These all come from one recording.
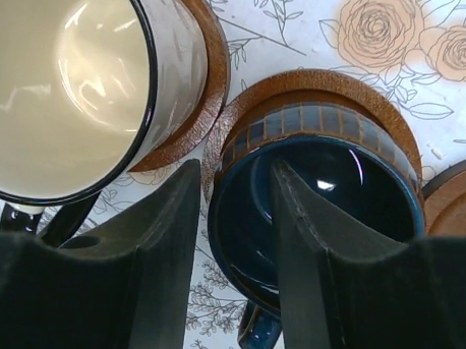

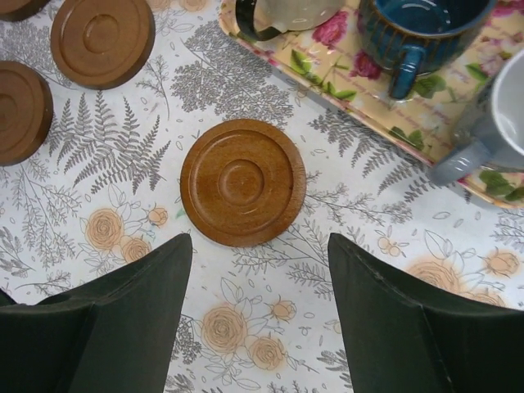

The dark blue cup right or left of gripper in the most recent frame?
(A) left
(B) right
(B)

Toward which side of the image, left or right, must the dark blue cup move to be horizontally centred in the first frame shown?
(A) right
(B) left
(B)

